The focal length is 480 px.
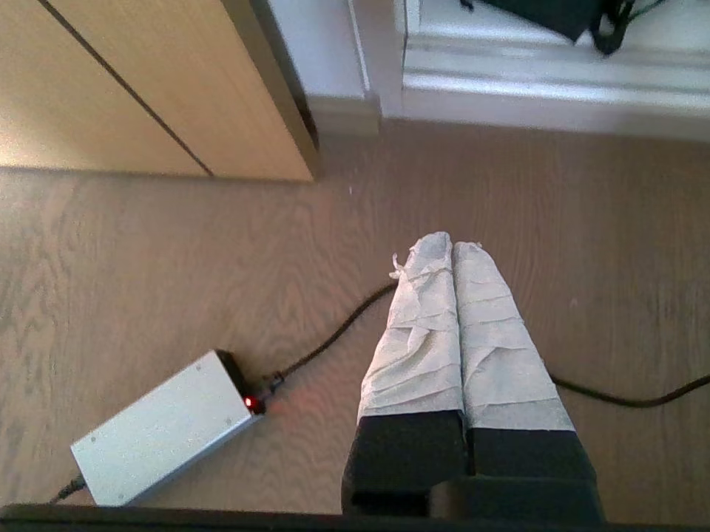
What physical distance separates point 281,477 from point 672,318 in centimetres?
55.7

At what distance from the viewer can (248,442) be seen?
2.078 feet

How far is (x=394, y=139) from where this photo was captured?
2.377ft

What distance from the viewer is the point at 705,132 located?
2.099ft

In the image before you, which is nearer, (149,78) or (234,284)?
(149,78)

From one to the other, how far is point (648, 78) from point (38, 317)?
921 mm

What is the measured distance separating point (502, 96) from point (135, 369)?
2.078ft

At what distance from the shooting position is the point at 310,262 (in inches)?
27.10

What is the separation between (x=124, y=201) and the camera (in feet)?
2.486

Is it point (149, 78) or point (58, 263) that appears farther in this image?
point (58, 263)

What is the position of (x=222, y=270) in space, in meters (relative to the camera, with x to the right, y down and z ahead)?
(-0.185, 0.006, 0.704)

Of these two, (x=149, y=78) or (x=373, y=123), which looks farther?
(x=373, y=123)

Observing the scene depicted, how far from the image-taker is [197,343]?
68.0 cm

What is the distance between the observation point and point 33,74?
20.44 inches

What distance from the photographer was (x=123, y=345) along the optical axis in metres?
0.695

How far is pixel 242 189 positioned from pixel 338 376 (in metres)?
0.313

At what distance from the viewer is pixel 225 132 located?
0.588m

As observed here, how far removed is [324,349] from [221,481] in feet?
0.692

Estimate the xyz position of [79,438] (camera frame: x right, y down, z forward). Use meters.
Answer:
(-0.366, 0.232, 0.672)

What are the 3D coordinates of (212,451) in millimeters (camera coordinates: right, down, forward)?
(-181, 239, 631)

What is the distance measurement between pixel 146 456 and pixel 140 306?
0.695 ft
